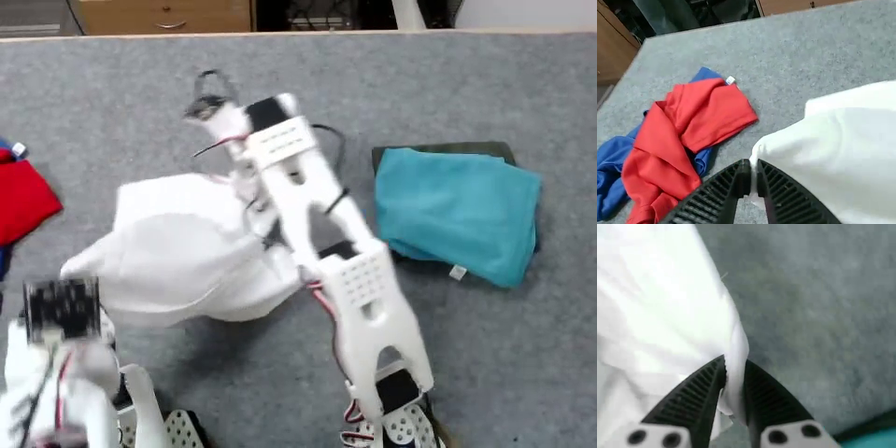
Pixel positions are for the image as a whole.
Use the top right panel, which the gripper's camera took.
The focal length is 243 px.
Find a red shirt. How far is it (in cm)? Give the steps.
Position in the image: (688, 119)
Edges: (629, 196), (729, 85)
Span in pixels = sqrt((729 - 629)**2 + (196 - 85)**2) = 149 px
True span ~ 19.4 cm
Distance from the camera = focal length * true span / span in pixels = 243 * 19.4 / 149 = 31.6 cm
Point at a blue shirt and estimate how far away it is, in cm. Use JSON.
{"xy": [607, 183], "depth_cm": 34.4}
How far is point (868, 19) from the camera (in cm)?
38.5
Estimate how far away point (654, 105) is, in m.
0.338
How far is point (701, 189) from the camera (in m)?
0.102
